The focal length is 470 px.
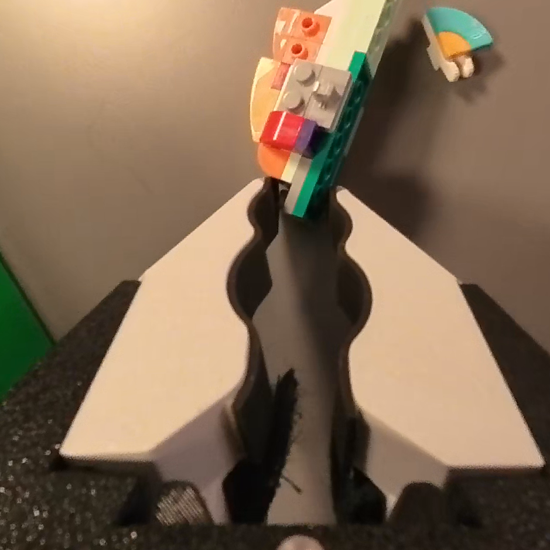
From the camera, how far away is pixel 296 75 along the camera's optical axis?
0.399 feet

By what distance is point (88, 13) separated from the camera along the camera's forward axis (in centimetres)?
16.3

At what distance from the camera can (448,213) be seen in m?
0.15

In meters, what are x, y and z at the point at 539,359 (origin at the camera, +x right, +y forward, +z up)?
(0.044, 0.078, -0.013)

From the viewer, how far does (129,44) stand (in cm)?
16.1

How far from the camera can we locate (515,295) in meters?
0.15

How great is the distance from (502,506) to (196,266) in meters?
0.07

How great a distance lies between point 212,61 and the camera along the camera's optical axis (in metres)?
0.16

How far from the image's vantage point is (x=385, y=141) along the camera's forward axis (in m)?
0.15

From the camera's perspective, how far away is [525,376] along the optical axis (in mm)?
76

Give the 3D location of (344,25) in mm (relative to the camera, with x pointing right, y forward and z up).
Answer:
(20, 125, 70)

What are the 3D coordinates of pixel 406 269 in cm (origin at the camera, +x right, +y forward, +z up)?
(2.8, 9.8, 0.2)

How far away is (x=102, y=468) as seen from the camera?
0.219 feet
